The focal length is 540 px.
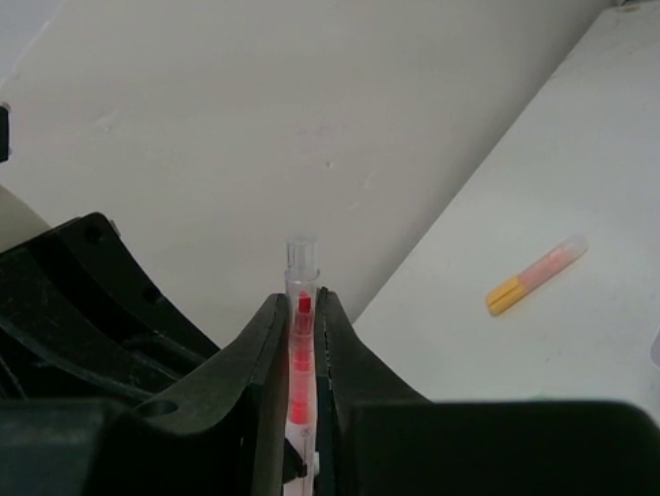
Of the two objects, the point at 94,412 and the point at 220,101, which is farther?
the point at 220,101

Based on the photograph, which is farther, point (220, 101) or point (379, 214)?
point (379, 214)

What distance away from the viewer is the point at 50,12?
0.617 meters

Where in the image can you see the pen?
[298,355]

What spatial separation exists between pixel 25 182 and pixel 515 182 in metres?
0.615

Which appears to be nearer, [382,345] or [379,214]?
[382,345]

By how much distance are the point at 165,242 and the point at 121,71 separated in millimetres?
224

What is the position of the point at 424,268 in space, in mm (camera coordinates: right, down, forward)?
(128, 27, 733)

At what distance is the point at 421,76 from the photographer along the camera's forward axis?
0.749 metres

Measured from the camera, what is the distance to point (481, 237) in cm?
67.4

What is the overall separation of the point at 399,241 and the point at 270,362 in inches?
28.55

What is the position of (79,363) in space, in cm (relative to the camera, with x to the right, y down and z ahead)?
(-8.0, 3.7, 17.1)

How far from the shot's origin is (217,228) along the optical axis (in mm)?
733

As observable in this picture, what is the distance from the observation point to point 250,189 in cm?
73.0

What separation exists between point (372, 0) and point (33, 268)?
2.102 feet

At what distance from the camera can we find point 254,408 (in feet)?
0.238

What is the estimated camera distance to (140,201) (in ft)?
2.287

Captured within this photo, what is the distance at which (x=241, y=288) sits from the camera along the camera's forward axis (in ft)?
2.512
